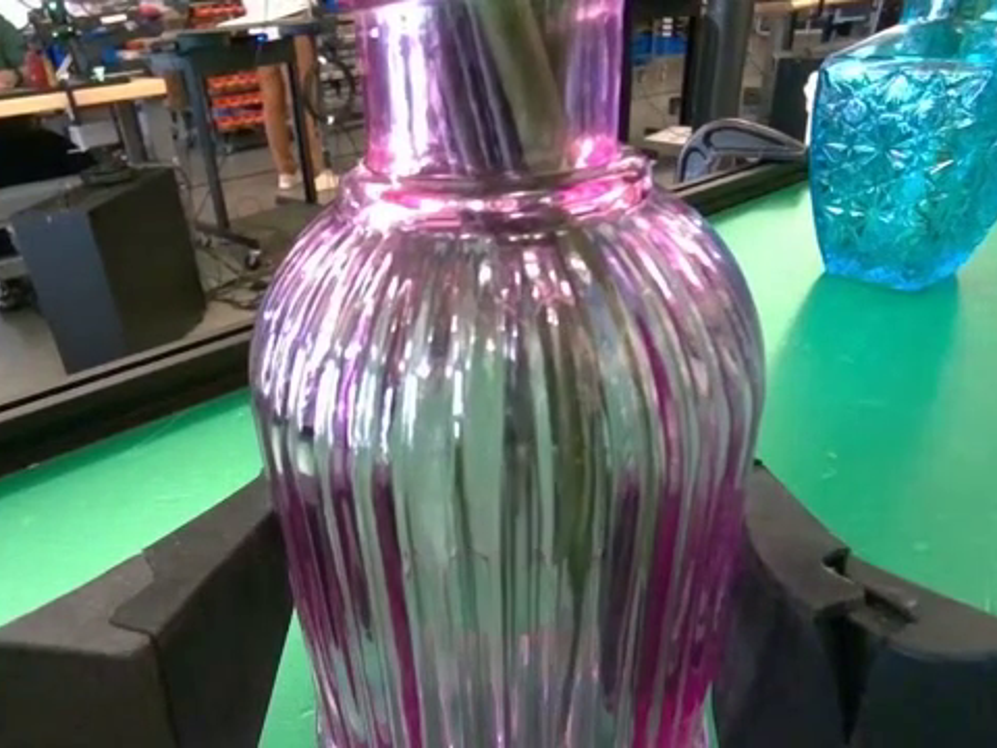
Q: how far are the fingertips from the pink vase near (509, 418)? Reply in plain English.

The Euclidean distance from the gripper fingertips to the pink vase near (509, 418) is 4.6 cm.

